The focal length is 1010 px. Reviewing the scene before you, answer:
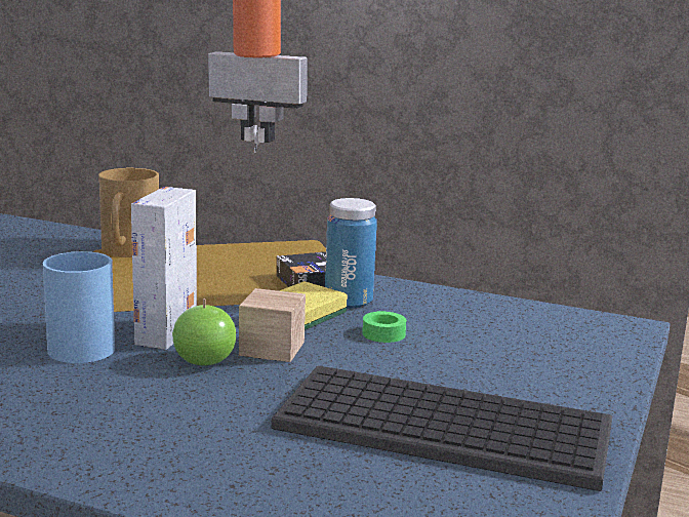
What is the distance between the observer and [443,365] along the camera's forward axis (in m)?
1.11

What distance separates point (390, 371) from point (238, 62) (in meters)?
0.49

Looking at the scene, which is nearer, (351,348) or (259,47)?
(351,348)

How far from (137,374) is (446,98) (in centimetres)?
81.6

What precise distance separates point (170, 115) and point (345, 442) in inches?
42.57

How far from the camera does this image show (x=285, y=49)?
174.5 centimetres

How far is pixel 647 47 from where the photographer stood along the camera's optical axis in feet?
5.01

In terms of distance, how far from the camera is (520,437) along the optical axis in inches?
36.15

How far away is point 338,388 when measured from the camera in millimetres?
1001

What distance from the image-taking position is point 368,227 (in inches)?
48.60

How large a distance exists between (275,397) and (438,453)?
0.633 ft

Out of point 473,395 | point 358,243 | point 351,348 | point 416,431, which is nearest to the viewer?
point 416,431

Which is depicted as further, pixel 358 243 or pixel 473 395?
pixel 358 243

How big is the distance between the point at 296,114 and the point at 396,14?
25.0 centimetres

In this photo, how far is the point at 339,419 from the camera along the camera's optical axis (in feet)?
3.08

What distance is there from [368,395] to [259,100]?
0.51 metres

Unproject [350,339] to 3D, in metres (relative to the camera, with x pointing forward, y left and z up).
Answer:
(1.170, -0.006, -0.093)

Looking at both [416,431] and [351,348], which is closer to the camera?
[416,431]

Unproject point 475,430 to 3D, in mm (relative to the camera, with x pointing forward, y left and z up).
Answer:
(928, -119, -157)

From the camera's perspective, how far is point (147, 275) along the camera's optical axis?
1.10 meters

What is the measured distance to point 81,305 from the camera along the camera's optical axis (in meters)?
1.05

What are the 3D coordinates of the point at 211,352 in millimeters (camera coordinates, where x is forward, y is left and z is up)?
(1053, 138, -98)

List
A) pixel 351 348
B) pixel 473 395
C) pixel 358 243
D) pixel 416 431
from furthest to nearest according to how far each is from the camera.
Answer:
pixel 358 243 → pixel 351 348 → pixel 473 395 → pixel 416 431
